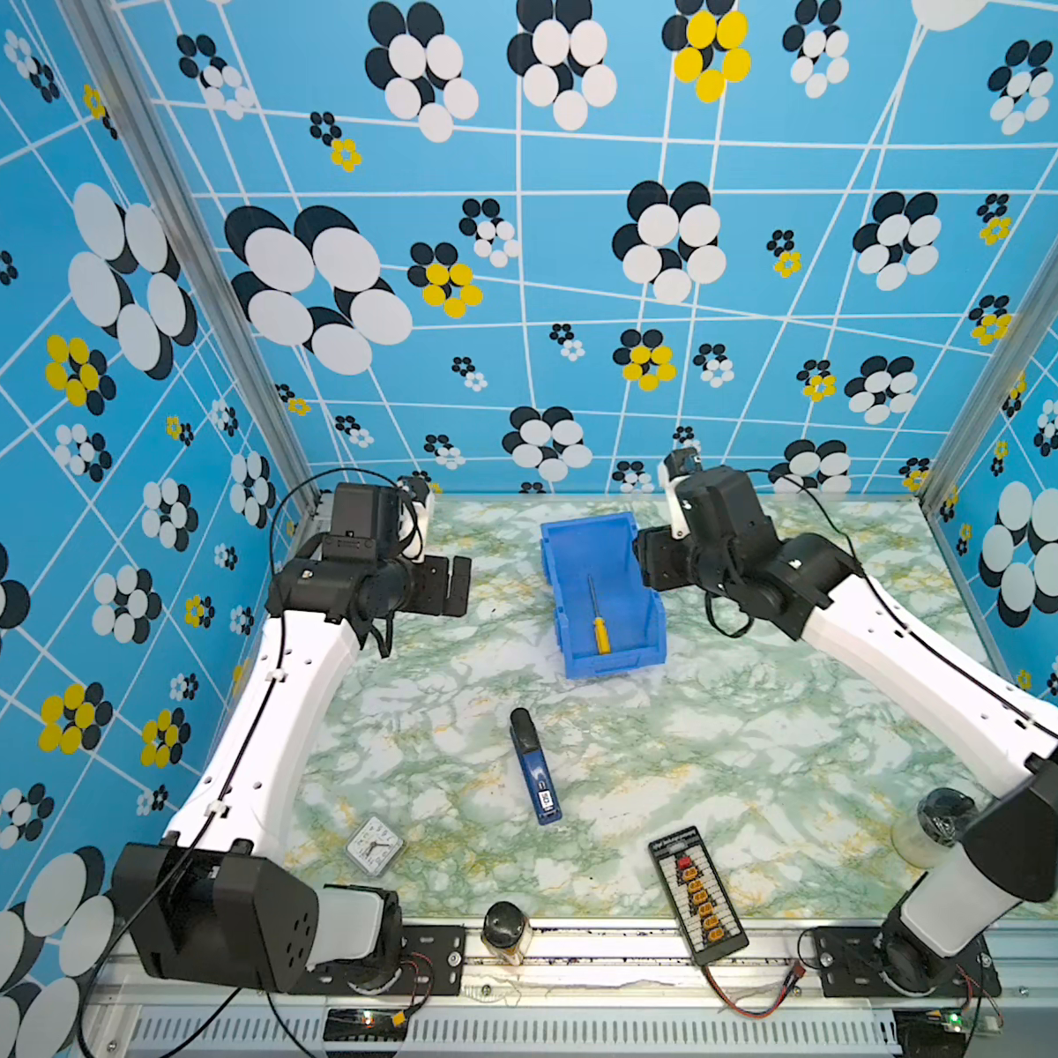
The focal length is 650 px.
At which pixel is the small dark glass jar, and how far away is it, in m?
(505, 927), 0.678 m
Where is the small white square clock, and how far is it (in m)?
(374, 845), 0.815 m
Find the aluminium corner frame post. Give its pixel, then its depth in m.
(94, 23), 0.690 m
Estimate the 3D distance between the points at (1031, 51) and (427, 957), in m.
1.242
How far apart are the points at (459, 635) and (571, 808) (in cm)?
32.5
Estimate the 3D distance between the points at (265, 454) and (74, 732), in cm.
55.7
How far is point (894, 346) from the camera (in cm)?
101.2
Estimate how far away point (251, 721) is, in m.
0.454
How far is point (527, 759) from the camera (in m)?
0.865
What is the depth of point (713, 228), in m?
0.893
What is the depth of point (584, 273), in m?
0.940
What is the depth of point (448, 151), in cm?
81.4
